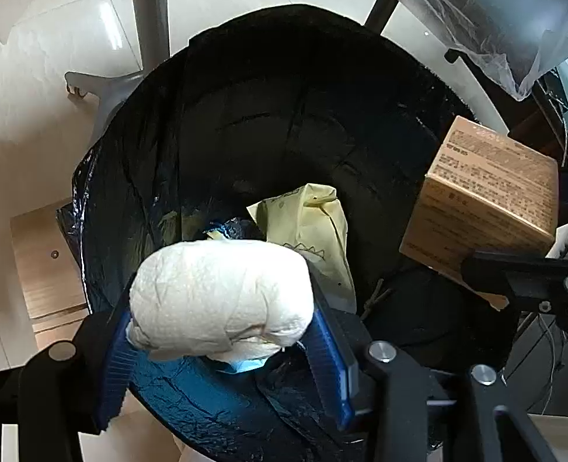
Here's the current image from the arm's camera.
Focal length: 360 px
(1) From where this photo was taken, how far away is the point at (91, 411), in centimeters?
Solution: 6.0 cm.
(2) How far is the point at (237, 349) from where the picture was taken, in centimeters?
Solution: 8.5 cm.
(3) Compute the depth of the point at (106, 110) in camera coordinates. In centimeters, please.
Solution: 70.0 cm.
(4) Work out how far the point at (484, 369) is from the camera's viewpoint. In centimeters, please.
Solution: 7.4 cm.
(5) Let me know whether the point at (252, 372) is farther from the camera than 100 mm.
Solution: Yes.
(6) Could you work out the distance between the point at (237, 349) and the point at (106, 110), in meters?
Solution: 0.781 m.
